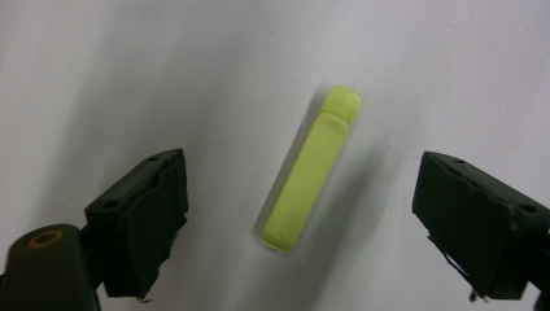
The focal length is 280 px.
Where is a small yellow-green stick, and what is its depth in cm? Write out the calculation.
Pixel: (327, 135)
Endpoints: (272, 248), (349, 89)
Apparent size = √((349 - 272)² + (248 - 89)²) = 177 px
Actual size ≈ 6.8 cm
Depth = focal length · actual size / apparent size = 280 · 6.8 / 177 = 10.8 cm
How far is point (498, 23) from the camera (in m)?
0.114
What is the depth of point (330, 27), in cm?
11.5
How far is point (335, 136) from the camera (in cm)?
10.7
